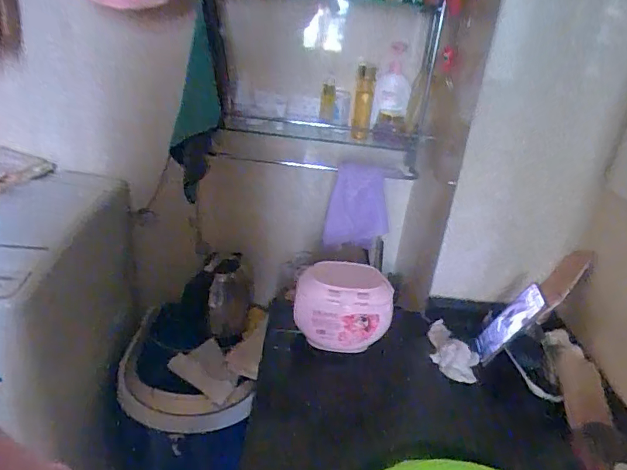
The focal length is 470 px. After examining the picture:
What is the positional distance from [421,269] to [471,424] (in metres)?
0.358

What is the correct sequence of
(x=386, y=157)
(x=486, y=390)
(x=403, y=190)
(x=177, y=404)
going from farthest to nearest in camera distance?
(x=177, y=404)
(x=403, y=190)
(x=486, y=390)
(x=386, y=157)

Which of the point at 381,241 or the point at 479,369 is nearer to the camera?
the point at 479,369

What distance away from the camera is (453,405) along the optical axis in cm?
84.7

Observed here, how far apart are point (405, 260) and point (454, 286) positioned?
0.441 ft

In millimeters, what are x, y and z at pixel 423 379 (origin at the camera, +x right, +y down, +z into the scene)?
(205, 270, 866)

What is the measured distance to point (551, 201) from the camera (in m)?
0.959

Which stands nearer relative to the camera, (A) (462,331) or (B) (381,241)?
(A) (462,331)

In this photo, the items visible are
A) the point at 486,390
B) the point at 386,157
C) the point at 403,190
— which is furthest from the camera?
the point at 403,190

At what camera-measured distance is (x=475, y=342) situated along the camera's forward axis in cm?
84.5

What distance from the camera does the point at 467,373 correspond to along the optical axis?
836 millimetres

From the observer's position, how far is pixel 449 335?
2.924ft

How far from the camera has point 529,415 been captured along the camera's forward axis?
31.51 inches

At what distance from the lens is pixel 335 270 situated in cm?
80.8

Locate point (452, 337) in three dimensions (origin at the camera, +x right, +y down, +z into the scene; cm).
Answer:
(26.6, 19.4, 88.2)

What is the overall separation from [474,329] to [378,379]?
0.660 feet

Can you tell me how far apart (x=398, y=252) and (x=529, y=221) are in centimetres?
29.0

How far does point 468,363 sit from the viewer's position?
0.838m

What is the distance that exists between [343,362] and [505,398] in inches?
11.56

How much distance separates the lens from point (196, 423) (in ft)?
3.484

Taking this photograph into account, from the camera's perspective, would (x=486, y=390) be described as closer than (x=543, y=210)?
Yes

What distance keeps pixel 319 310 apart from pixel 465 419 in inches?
13.20

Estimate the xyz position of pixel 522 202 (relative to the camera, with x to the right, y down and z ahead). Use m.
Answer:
(0.430, -0.066, 0.947)
